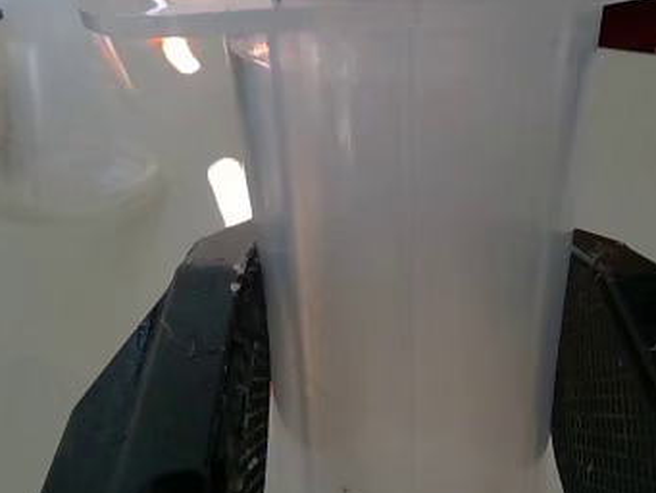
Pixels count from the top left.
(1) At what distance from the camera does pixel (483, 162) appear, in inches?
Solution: Pixel (483, 162) sits about 2.9 in away.
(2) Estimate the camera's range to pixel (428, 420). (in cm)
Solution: About 8.8 cm from the camera.
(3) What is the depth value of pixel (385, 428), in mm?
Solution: Roughly 89 mm from the viewpoint.
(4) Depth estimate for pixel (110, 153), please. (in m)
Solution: Its depth is about 0.411 m.
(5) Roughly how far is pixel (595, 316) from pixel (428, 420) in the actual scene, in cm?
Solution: Looks like 2.4 cm.
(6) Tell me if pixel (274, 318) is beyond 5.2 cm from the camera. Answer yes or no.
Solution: Yes
